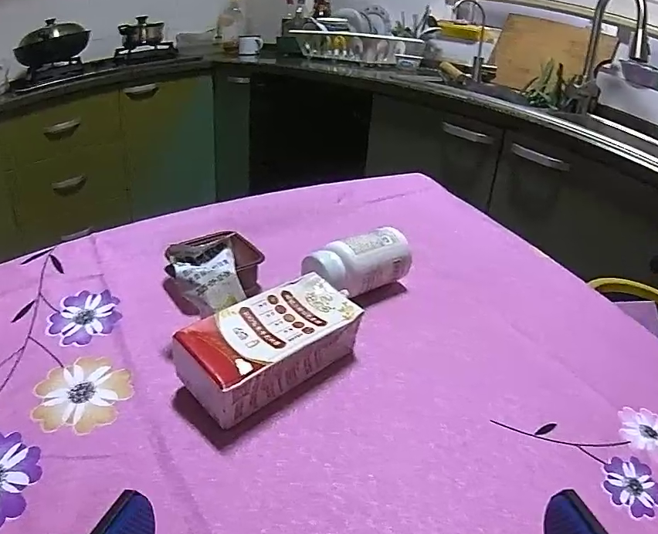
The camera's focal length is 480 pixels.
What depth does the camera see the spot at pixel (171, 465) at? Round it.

Roughly 0.2 meters.

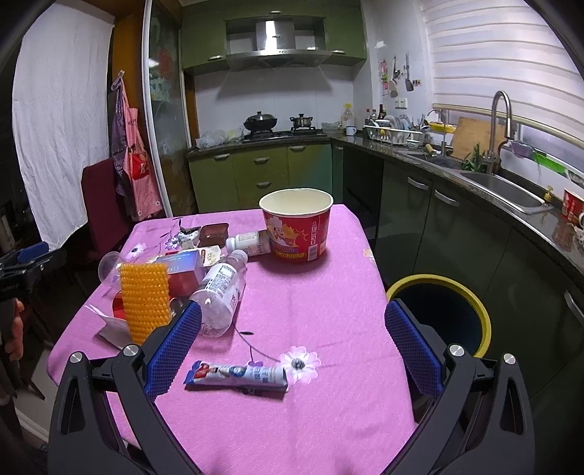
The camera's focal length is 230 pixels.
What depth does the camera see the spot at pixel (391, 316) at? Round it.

Roughly 0.1 meters.

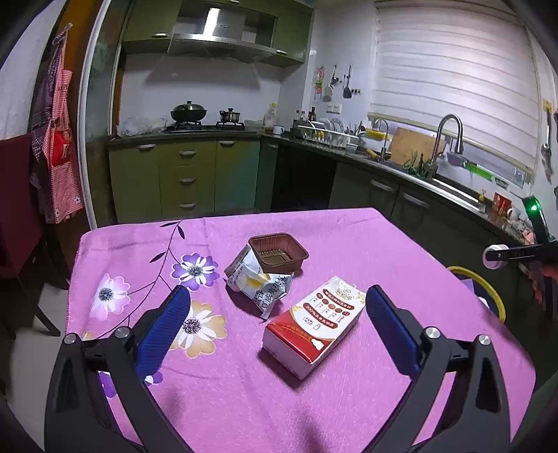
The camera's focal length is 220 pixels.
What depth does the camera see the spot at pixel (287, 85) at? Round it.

Roughly 2.0 meters.

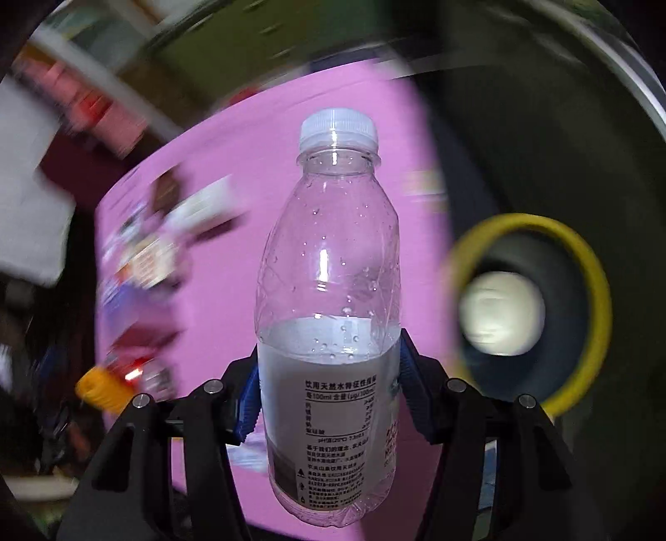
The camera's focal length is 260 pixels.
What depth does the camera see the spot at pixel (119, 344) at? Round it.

Roughly 0.2 meters.

